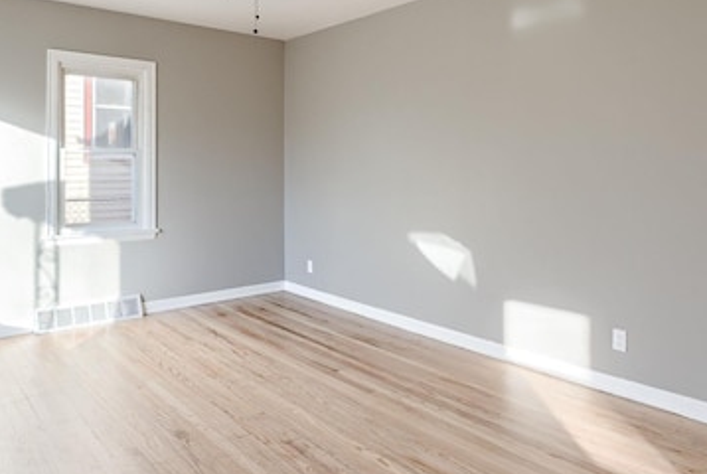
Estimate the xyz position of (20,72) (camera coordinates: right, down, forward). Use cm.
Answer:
(-262, -129, 411)

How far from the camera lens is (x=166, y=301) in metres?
5.18

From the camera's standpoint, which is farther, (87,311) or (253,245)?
(253,245)

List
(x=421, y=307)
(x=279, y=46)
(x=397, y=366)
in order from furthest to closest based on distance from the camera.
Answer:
(x=279, y=46)
(x=421, y=307)
(x=397, y=366)

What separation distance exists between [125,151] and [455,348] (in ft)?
10.6

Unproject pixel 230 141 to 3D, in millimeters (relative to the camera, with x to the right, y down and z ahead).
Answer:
(-1246, -963, 5484)

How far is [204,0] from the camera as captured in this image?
4.33 metres

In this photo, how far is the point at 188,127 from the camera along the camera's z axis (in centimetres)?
516

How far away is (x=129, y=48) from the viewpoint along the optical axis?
4692 millimetres

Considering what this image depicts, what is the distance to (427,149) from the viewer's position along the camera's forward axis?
4547 mm

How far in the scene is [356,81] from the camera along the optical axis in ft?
16.7

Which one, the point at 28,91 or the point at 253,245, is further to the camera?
the point at 253,245

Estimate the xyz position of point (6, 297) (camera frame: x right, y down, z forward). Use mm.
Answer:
(-2719, 469, 4227)

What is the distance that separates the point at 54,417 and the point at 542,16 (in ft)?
12.4

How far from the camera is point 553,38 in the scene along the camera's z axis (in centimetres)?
370

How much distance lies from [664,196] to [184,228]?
383 centimetres

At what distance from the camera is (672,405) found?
11.1 ft

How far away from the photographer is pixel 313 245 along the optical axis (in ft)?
18.8

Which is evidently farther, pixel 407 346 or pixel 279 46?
pixel 279 46

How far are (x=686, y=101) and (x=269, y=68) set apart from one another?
12.5ft

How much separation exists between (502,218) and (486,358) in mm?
998

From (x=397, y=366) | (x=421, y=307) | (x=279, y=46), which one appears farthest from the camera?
(x=279, y=46)

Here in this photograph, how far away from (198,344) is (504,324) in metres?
2.22
